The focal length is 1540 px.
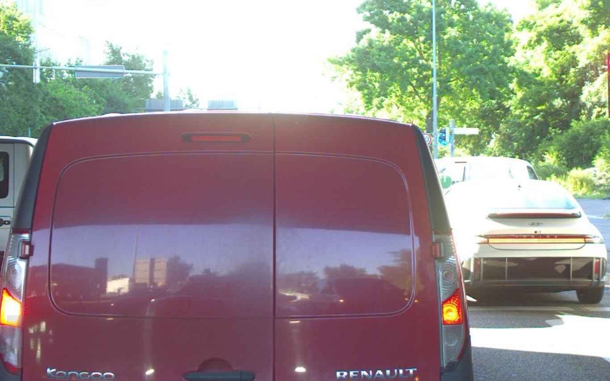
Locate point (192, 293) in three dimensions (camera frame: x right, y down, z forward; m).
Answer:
(-0.37, 0.34, 5.08)

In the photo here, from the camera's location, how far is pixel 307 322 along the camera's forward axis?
508 centimetres

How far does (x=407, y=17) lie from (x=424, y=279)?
69.5m

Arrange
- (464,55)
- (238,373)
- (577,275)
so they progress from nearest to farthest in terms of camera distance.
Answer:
(238,373) < (577,275) < (464,55)

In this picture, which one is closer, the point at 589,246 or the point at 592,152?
the point at 589,246

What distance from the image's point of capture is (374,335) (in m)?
5.09

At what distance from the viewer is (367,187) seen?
5.16m

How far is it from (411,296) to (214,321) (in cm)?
66

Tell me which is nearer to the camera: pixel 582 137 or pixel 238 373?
pixel 238 373

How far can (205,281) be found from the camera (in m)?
5.07

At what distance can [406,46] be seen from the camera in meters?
73.3

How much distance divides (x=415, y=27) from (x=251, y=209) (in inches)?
2683

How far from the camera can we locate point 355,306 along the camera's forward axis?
16.8 feet

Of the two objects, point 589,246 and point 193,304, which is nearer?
point 193,304

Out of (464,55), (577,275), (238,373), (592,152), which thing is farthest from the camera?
(592,152)

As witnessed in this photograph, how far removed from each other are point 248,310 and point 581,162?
7519 centimetres

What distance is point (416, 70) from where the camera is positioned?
242 feet

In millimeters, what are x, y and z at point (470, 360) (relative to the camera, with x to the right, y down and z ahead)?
(557, 571, 5183)

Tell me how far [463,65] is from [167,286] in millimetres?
67823

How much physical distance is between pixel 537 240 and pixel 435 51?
58.5m

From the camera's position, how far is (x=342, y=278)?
508cm

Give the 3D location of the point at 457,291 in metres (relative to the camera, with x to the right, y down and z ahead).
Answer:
(0.51, 0.33, 5.13)

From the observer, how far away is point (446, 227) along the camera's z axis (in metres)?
5.12
